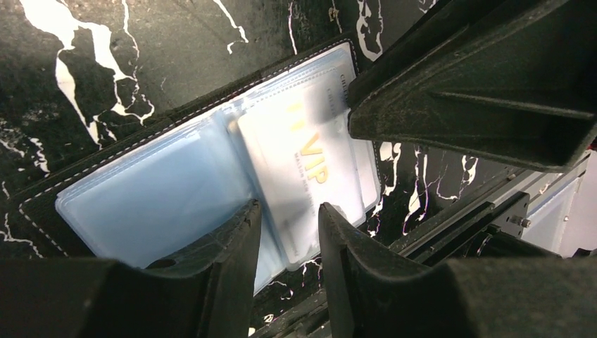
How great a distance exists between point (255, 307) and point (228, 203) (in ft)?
0.247

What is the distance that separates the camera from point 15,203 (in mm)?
100

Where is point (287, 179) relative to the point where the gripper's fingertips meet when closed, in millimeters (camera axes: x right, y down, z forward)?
(0, -14, -1)

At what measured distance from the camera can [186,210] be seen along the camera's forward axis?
12.6 cm

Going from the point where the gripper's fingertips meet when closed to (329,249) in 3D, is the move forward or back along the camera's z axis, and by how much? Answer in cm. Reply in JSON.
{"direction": "back", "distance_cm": 4.2}

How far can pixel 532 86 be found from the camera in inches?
4.05

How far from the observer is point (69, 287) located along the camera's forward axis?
0.032 metres

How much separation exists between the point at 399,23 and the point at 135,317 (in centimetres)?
18.7

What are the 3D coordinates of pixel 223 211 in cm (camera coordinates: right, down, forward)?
(-3.1, 1.8, 13.5)

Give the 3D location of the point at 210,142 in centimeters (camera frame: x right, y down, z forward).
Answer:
(-3.3, -1.2, 12.3)

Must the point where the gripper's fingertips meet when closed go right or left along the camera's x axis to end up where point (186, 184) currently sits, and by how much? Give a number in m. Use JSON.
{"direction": "left", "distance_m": 0.041}

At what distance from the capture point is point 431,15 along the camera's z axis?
125 millimetres

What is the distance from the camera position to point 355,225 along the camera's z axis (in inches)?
7.17

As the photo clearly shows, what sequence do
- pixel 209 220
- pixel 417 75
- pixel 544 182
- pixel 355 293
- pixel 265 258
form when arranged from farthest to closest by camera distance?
pixel 544 182 → pixel 265 258 → pixel 209 220 → pixel 417 75 → pixel 355 293

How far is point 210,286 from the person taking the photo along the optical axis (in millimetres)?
62

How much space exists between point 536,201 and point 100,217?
0.478 m

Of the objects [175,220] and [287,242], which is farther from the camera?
[287,242]

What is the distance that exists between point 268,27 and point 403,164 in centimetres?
13.3

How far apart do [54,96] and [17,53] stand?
0.014 meters

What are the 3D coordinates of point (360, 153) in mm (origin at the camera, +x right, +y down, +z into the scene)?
(38, -10, 170)

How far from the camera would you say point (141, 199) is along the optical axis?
0.115m

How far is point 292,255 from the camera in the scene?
163 mm

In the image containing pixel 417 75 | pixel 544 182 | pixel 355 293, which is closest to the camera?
pixel 355 293

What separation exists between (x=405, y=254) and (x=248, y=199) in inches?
6.85

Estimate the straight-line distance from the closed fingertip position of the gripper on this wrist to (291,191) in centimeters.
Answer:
0.8

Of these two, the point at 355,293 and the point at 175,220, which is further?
the point at 175,220

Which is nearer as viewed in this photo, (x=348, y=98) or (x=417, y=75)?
(x=417, y=75)
